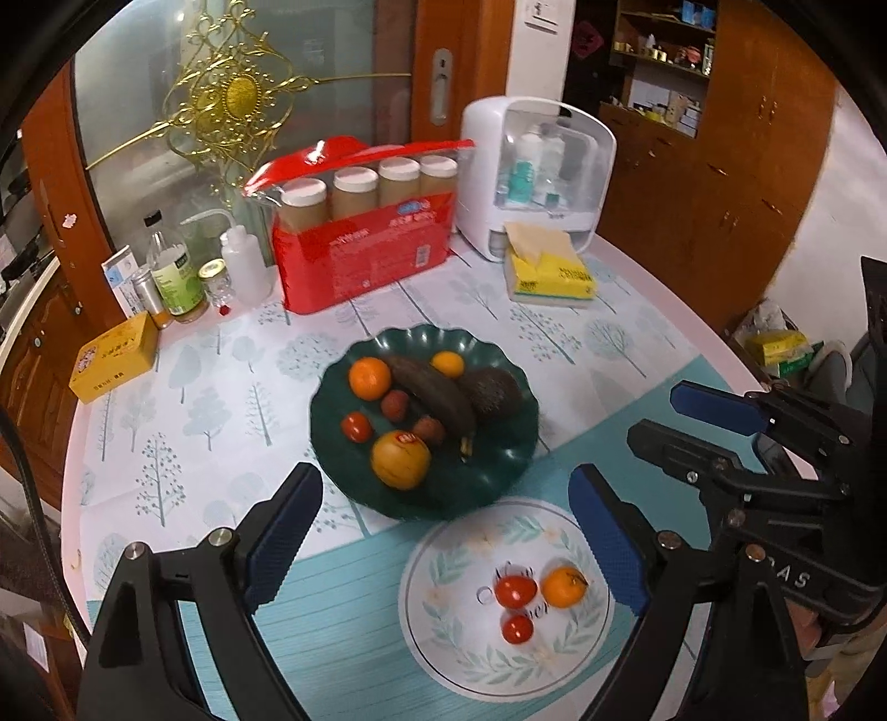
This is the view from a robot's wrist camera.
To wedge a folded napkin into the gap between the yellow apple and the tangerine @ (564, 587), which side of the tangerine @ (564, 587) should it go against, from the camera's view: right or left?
Left.
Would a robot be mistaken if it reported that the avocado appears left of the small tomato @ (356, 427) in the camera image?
Yes.
